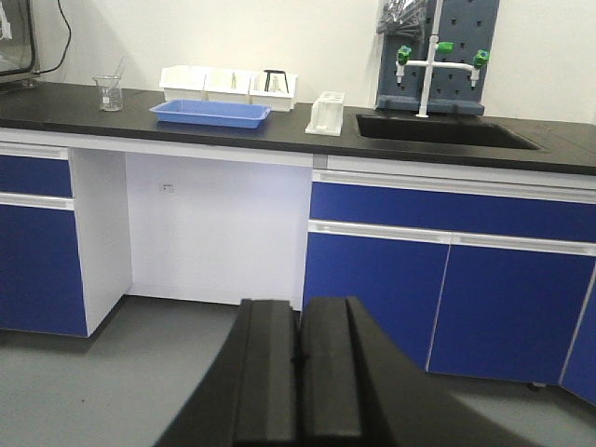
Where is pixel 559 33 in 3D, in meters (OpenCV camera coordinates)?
(0.979, -0.663, 1.737)

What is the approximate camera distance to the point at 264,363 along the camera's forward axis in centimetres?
8.7

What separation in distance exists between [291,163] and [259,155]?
0.282ft

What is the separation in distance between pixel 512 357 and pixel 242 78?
4.152 ft

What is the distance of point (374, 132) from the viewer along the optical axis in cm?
167.9

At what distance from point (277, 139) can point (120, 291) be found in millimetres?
909

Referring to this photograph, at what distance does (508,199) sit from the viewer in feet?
3.991

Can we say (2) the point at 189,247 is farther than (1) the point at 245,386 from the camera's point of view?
Yes

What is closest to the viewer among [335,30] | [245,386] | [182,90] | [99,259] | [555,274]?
[245,386]

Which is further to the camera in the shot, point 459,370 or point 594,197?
point 459,370

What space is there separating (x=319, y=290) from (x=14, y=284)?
93.1 cm

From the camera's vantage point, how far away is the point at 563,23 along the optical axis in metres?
1.725

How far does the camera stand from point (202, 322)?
1723 millimetres

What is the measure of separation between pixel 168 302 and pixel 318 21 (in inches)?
48.78

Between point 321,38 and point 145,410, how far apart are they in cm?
142.0

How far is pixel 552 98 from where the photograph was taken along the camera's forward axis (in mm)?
1820

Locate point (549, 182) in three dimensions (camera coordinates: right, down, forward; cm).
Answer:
(64.4, -7.2, 118.6)

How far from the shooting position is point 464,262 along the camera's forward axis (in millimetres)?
1285

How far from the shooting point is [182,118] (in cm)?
130.3

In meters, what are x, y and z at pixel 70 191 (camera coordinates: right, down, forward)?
(-0.636, -0.053, 1.306)

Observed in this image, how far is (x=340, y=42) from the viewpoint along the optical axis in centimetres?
179.1

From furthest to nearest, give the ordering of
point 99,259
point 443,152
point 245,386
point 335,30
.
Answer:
point 335,30 → point 99,259 → point 443,152 → point 245,386

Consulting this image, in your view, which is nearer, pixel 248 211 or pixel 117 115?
pixel 117 115
